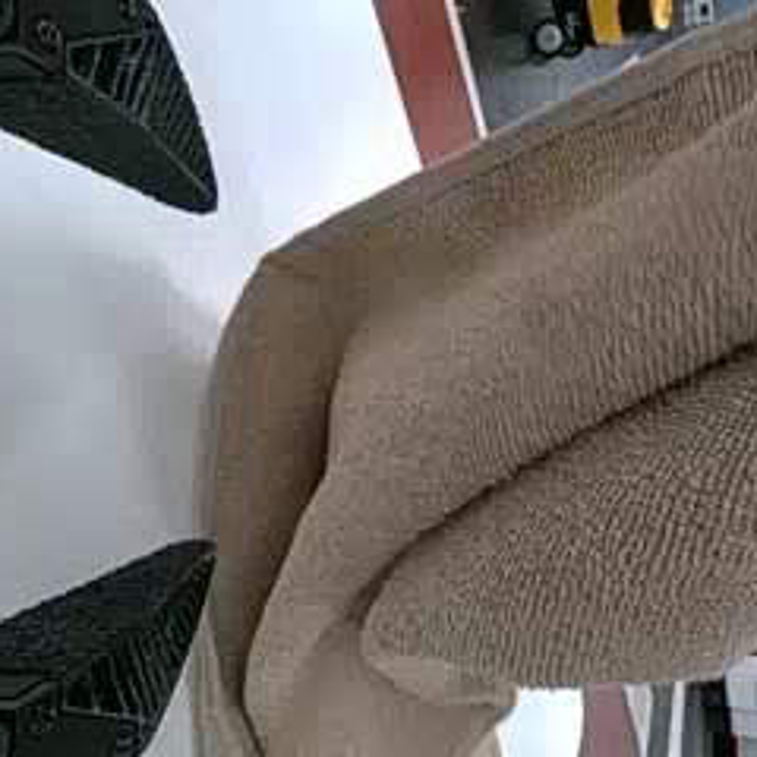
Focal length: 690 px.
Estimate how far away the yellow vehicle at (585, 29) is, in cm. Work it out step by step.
True size ~ 69.9 cm
Edges: (534, 29), (667, 29)
Size in the image = 667 - 534 = 133 px
Depth = focal length * true size / size in the image = 690 * 69.9 / 133 = 362.6 cm
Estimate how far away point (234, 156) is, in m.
0.336
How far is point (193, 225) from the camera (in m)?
0.311
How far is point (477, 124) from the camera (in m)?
2.886
